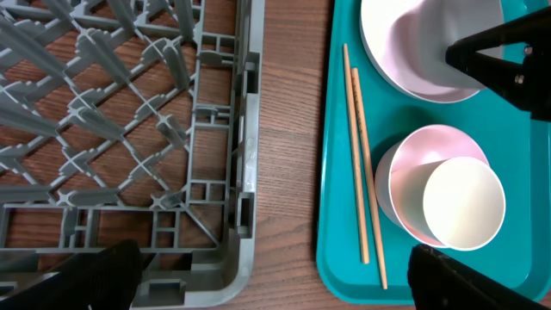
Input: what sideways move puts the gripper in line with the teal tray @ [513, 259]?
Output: Right by 29.1 cm
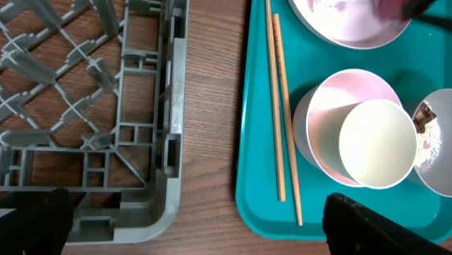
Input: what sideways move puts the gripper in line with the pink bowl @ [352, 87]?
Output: Right by 16.9 cm
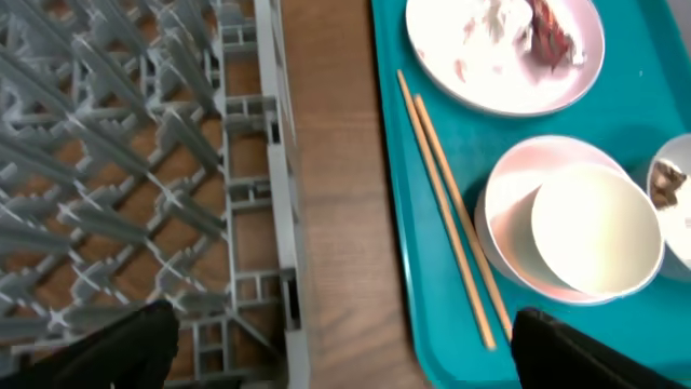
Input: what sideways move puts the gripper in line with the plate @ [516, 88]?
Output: Right by 15.5 cm
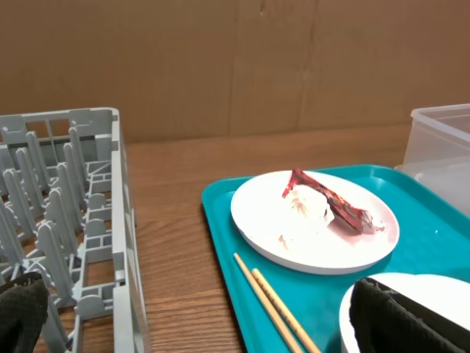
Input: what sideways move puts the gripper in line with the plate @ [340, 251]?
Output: Right by 14.9 cm
